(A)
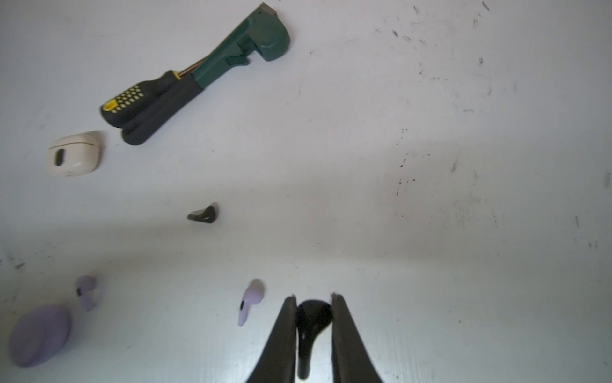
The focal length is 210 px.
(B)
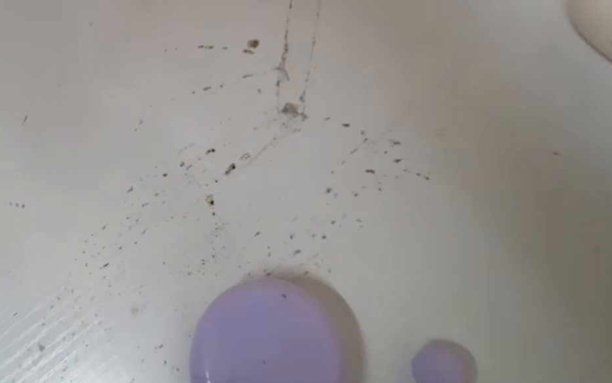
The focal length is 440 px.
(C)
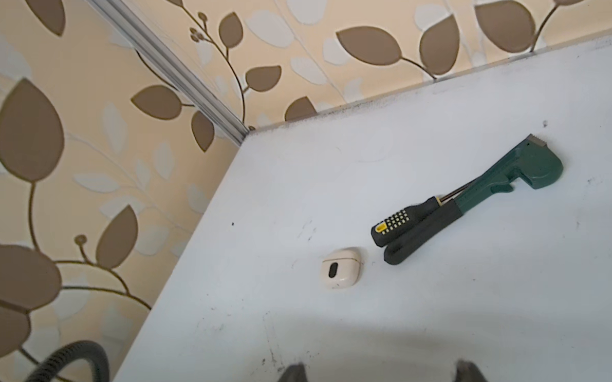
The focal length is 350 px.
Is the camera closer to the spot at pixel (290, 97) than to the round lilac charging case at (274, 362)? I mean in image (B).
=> No.
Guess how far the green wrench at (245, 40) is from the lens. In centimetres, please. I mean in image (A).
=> 24.7
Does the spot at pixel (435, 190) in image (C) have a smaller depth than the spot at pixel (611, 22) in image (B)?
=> No.
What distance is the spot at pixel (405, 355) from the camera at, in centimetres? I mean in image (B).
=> 15.1
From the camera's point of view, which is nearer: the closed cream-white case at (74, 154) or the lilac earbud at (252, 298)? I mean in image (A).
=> lilac earbud
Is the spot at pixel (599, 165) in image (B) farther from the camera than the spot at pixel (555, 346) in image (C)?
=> No.
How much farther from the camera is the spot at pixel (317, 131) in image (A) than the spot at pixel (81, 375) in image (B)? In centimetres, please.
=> 8.7
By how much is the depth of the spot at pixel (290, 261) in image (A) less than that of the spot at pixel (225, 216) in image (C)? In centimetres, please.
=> 51.8
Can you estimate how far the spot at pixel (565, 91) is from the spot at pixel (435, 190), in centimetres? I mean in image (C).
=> 20.4
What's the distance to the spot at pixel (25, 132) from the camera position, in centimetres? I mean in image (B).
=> 16.9
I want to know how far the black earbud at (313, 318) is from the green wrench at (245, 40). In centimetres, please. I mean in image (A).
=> 27.2
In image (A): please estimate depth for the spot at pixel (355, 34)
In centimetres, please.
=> 25.0
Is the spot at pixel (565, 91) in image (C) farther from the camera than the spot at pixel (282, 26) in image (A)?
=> Yes.
